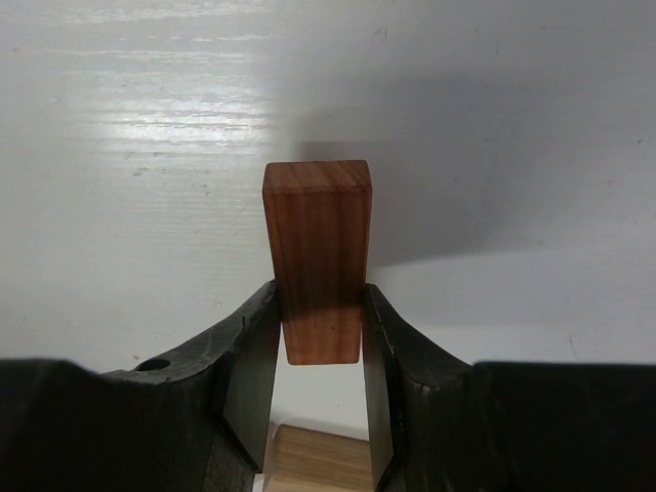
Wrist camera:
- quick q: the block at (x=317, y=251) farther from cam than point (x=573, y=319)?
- no
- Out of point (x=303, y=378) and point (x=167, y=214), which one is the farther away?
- point (x=303, y=378)
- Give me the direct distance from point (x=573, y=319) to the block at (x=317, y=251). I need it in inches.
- 5.1 in
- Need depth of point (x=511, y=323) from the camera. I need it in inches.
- 7.1 in
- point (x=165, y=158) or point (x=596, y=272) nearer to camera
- point (x=165, y=158)
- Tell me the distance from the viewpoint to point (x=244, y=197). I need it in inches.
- 5.6 in
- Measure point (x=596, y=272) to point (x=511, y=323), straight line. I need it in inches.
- 1.6 in
